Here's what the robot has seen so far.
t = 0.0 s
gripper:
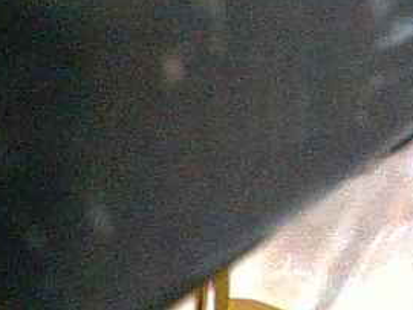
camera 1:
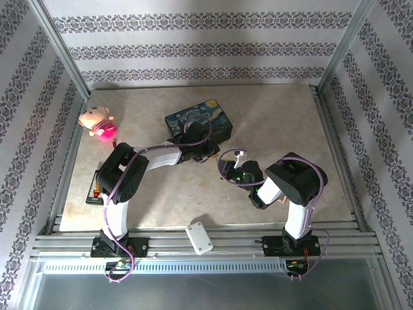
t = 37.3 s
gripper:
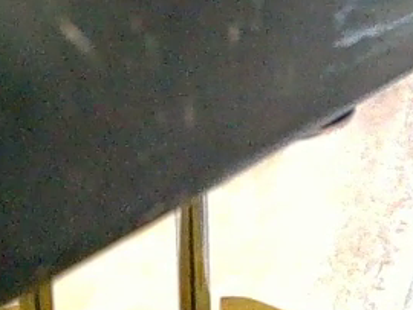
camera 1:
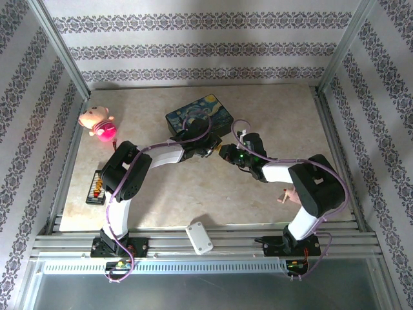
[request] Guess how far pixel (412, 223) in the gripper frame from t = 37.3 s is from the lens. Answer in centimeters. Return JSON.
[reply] {"result_cm": 48.5}
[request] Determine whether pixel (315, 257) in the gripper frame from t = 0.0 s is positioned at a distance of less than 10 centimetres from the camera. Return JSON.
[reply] {"result": false}
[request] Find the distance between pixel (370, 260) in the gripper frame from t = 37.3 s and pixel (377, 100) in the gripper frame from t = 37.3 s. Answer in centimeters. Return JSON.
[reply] {"result_cm": 12.6}
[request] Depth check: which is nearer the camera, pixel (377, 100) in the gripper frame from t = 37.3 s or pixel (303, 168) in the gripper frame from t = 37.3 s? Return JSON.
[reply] {"result": "pixel (303, 168) in the gripper frame from t = 37.3 s"}
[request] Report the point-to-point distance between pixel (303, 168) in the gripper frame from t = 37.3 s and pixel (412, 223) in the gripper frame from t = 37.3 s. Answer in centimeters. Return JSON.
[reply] {"result_cm": 24.2}
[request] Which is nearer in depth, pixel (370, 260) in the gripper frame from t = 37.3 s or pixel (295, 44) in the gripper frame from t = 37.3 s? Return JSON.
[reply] {"result": "pixel (295, 44) in the gripper frame from t = 37.3 s"}
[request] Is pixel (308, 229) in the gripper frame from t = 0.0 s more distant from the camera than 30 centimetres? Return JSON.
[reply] {"result": false}
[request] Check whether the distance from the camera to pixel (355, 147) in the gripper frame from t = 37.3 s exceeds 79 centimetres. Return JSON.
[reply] {"result": false}
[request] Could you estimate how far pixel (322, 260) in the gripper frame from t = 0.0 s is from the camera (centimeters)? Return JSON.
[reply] {"result_cm": 22.8}
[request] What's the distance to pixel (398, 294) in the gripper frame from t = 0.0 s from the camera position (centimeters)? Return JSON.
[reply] {"result_cm": 29.4}
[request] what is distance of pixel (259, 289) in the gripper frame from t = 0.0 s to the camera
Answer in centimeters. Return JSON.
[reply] {"result_cm": 19.9}
